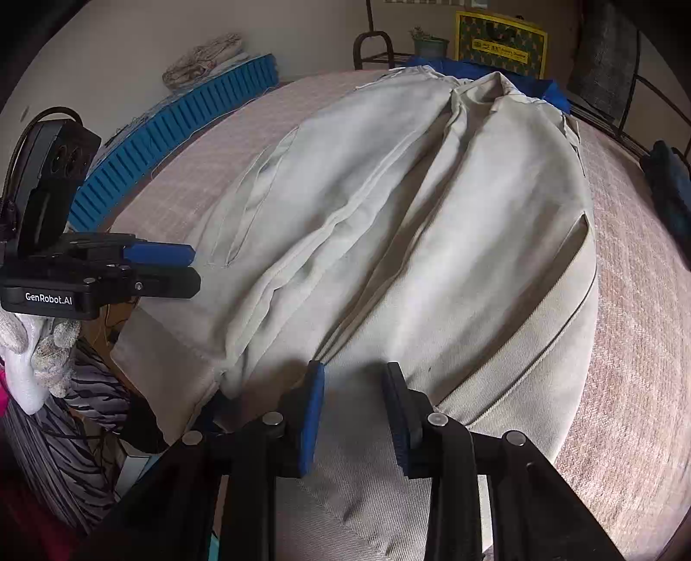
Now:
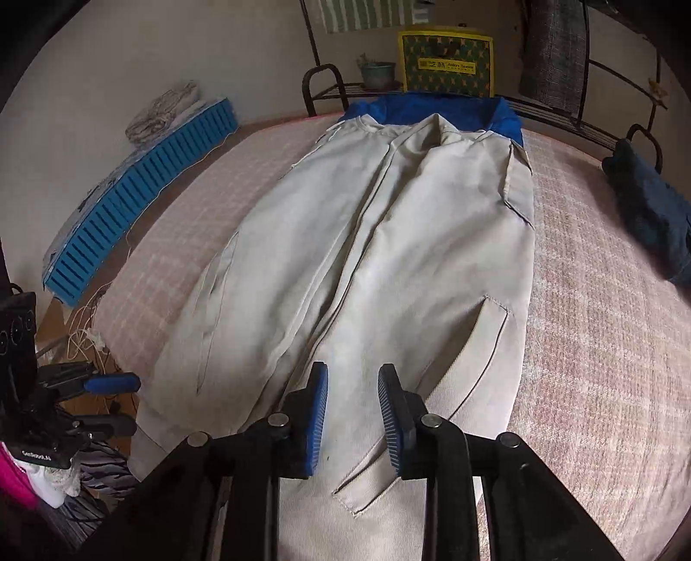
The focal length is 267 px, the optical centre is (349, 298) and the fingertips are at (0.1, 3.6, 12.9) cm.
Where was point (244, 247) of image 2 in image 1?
[304, 138]
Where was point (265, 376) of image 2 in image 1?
[315, 248]
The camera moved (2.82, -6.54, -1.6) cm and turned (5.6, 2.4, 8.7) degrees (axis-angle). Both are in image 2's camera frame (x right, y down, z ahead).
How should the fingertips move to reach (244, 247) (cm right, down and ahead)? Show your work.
Same point in image 1: (304, 138)
Lens distortion: too large to triangulate
Depth by eye ≈ 22.8 cm
Right of the camera ≈ -9.6 cm
Down from the camera ≈ -4.7 cm
Offset = (right, down, depth) - fingertips = (-9.6, -4.7, 22.8) - (0.1, 3.6, 12.9) = (-9.7, -8.3, 9.9) cm
Between the fingers? no
